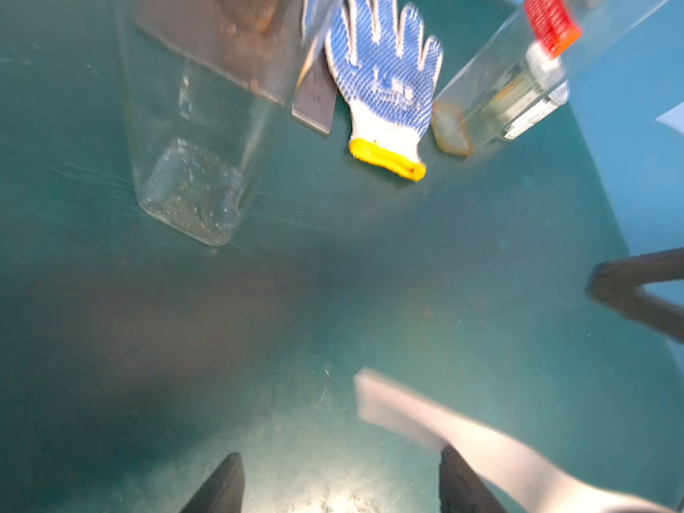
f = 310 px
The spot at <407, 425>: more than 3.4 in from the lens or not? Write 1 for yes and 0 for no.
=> 1
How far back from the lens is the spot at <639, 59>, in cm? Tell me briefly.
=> From the viewpoint of this photo, the spot at <639, 59> is 49.1 cm away.
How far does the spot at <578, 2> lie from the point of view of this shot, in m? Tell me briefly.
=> Looking through the camera, the spot at <578, 2> is about 0.213 m away.
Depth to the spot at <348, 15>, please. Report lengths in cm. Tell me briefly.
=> The range from the camera to the spot at <348, 15> is 28.8 cm.
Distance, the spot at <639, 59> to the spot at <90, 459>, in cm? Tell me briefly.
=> Taking depth into account, the spot at <639, 59> and the spot at <90, 459> are 75.1 cm apart.
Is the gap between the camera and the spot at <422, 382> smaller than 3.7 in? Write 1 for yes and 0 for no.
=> 0
